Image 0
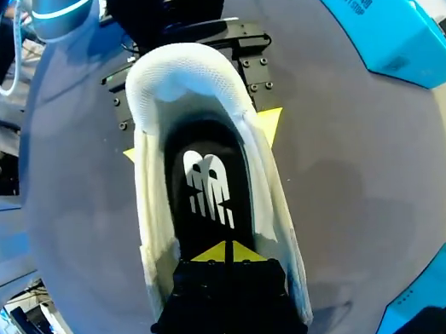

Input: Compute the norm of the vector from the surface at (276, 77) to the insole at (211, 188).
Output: approx. 140 mm
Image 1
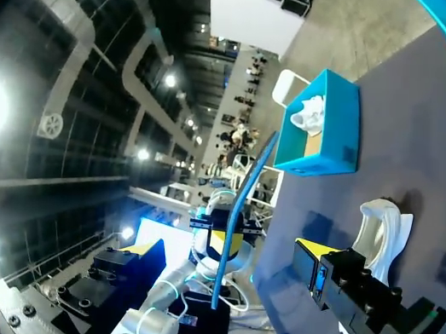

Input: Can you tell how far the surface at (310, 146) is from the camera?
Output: approx. 735 mm
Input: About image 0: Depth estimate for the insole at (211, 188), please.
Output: approx. 121 mm
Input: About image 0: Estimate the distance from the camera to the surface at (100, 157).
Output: approx. 170 mm
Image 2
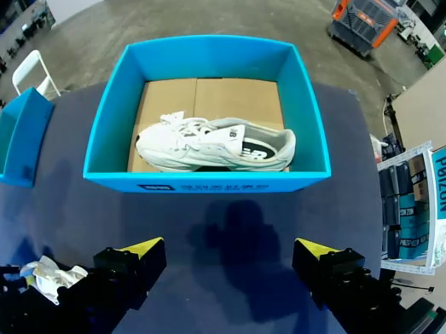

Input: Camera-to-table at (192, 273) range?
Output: approx. 308 mm
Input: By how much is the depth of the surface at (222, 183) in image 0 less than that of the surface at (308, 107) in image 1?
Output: 479 mm
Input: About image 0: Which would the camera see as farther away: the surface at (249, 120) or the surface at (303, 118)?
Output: the surface at (303, 118)
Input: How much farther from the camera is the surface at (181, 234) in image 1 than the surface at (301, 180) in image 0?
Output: 1753 mm
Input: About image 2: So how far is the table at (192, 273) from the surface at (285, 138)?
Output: approx. 304 mm
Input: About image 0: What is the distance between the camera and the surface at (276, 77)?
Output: approx. 173 mm
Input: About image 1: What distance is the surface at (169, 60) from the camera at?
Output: approx. 5991 mm
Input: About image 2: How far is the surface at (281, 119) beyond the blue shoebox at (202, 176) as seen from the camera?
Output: approx. 185 mm
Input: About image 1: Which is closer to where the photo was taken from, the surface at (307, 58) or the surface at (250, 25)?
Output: the surface at (307, 58)
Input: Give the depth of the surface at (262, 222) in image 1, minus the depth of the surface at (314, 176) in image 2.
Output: 2887 mm
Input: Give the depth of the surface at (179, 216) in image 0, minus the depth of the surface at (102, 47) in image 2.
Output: -1466 mm
